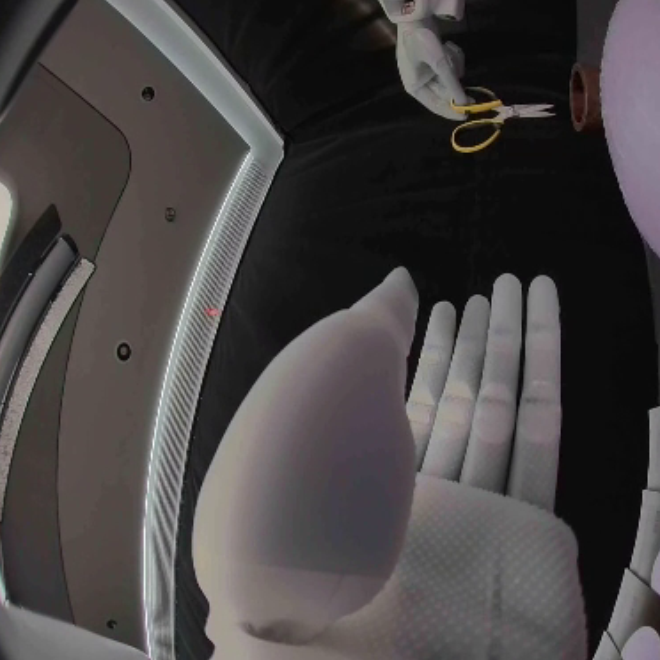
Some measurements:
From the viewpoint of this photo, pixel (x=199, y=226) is 1274 mm away.
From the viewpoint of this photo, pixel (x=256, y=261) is 1347 mm away.
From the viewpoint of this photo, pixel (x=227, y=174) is 1347 mm away.
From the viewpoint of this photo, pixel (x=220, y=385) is 1216 mm away.
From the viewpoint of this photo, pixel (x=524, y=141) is 589 mm away.
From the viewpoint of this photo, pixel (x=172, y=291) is 1195 mm away.
